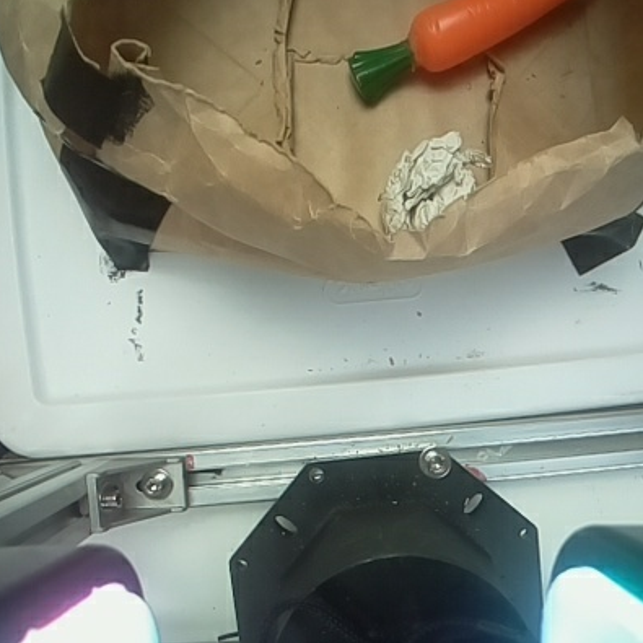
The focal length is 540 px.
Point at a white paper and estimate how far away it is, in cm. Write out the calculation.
Position in the image: (428, 179)
Endpoints: (381, 215), (467, 150)
Span in pixels = sqrt((467 - 381)**2 + (215 - 150)**2) = 108 px
Actual span ~ 5.6 cm
Depth = focal length * actual span / span in pixels = 540 * 5.6 / 108 = 28.0 cm
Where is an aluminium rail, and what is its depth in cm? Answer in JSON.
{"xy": [616, 440], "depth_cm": 29.0}
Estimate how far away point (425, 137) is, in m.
0.275
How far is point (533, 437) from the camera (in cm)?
29.1
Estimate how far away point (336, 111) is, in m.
0.276
